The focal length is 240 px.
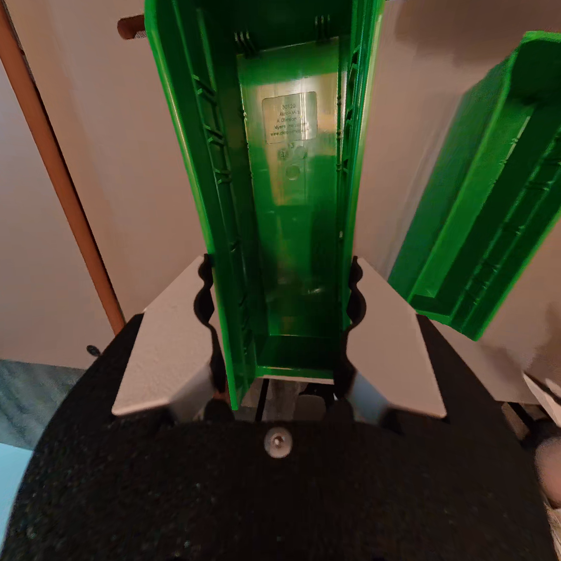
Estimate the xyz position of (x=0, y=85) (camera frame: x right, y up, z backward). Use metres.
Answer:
(-0.392, 0.273, -0.329)

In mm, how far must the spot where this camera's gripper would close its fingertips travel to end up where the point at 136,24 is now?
390

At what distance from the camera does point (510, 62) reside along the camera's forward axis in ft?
0.641

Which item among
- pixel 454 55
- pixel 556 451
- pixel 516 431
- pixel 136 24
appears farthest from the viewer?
pixel 516 431

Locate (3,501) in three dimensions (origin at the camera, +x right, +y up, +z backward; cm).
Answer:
(-266.1, -212.2, -226.3)

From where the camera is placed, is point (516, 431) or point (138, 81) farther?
point (516, 431)

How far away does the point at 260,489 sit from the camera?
43mm

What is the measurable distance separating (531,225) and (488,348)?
253mm

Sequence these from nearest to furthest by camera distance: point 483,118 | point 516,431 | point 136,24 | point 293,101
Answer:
point 293,101
point 483,118
point 136,24
point 516,431

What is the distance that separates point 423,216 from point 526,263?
11.5 centimetres

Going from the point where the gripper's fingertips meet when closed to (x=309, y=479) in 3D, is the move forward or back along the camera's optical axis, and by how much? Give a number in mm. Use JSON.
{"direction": "back", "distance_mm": 108}

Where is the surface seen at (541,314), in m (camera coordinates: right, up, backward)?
(0.408, -0.053, -0.369)

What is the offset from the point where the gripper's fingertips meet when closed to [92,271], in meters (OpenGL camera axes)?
(-0.360, 0.003, -0.299)

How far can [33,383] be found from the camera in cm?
205.4

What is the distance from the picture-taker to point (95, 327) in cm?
50.9

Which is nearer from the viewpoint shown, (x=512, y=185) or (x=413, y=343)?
(x=413, y=343)

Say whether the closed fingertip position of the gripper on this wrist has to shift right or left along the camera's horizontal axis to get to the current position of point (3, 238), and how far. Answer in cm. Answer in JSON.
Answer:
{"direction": "left", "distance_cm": 52.4}

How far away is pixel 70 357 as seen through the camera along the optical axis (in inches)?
22.32

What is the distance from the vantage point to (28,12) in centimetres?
31.0

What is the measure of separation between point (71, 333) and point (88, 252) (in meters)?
0.221

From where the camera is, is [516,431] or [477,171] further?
[516,431]

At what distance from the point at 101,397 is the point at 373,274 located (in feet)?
0.360

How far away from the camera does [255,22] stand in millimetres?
145

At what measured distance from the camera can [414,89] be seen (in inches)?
11.09

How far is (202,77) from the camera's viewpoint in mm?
135

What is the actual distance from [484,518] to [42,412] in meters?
3.378

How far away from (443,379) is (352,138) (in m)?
0.115
